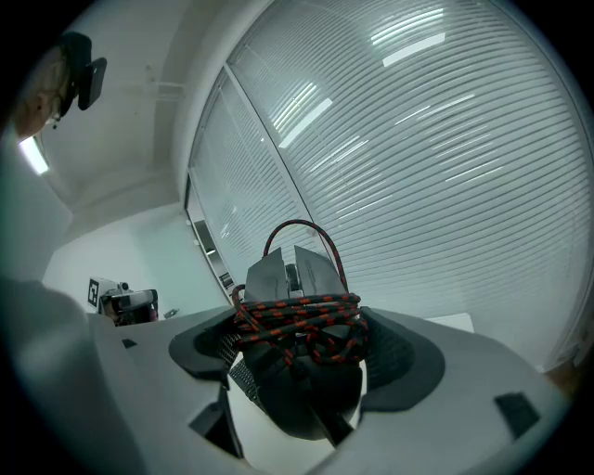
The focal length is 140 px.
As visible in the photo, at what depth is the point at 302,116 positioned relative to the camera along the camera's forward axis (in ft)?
1.448

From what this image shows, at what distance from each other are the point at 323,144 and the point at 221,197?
89.2cm

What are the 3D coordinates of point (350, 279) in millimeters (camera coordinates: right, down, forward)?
(215, 177, 538)

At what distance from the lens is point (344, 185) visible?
17.52 inches

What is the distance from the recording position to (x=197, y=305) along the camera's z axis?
5.684ft

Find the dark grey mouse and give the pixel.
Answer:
[295, 274]

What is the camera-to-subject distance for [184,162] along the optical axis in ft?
4.253

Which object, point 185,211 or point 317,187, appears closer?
point 317,187

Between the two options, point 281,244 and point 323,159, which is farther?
point 281,244

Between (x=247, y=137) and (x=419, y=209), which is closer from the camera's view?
(x=419, y=209)

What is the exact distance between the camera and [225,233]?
115.0cm

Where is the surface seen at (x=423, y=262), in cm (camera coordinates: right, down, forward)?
(40.3, 8.2, 35.4)

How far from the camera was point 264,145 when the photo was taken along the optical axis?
0.595 meters

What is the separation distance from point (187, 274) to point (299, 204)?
219.2 centimetres

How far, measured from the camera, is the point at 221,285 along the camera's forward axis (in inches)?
80.33

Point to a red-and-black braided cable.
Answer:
(297,320)

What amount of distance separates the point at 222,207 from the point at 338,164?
3.149 ft

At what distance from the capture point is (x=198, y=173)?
1.220 meters

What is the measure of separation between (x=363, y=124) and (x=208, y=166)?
1223mm
